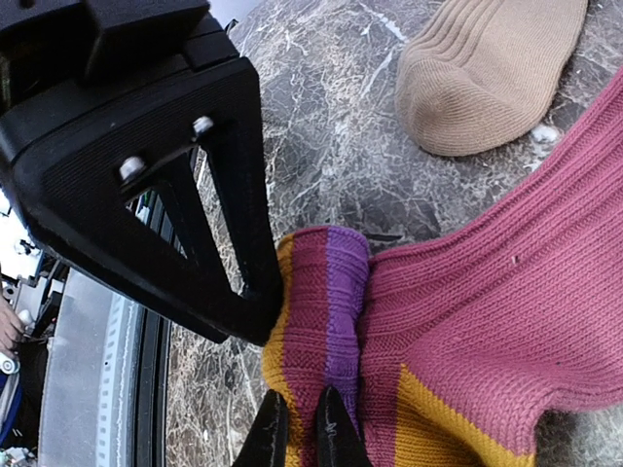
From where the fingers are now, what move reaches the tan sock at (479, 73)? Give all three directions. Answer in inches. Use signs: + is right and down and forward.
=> [+2.7, -3.8, +2.4]
